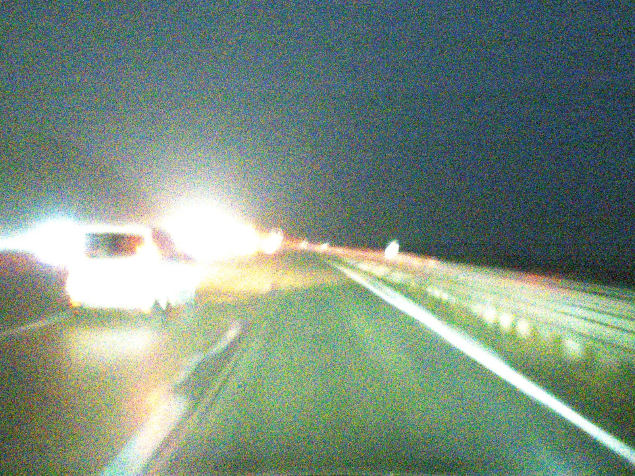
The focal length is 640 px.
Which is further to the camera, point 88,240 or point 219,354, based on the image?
point 88,240

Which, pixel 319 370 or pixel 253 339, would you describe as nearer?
pixel 319 370

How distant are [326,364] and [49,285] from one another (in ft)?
17.3

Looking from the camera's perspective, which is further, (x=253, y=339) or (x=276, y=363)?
(x=253, y=339)

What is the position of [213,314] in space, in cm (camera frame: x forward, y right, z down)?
(1368, -221, 155)

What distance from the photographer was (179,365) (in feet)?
26.4

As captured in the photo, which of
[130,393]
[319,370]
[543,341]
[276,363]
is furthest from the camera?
[543,341]

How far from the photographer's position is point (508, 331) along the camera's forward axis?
11.3 m

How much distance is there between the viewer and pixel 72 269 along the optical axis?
35.1 feet

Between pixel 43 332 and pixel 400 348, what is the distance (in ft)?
19.2

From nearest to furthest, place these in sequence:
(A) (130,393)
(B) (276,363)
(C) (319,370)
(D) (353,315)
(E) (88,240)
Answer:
(A) (130,393)
(C) (319,370)
(B) (276,363)
(E) (88,240)
(D) (353,315)

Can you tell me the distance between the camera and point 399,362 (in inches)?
323

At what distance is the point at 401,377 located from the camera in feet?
24.1

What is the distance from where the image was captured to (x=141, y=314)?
10832 mm

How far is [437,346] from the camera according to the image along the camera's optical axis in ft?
30.9

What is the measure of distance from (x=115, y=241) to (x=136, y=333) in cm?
152

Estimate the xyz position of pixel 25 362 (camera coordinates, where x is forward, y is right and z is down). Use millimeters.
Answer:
(8151, -3680, 1495)

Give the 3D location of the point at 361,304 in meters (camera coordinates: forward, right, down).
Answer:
(16.24, 1.11, 1.60)

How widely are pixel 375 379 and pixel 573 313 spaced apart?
299cm

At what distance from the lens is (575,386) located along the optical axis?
23.6 feet

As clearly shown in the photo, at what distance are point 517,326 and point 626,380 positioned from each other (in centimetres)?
482

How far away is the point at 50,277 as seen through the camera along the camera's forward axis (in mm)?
10747

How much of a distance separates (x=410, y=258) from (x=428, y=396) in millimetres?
19276
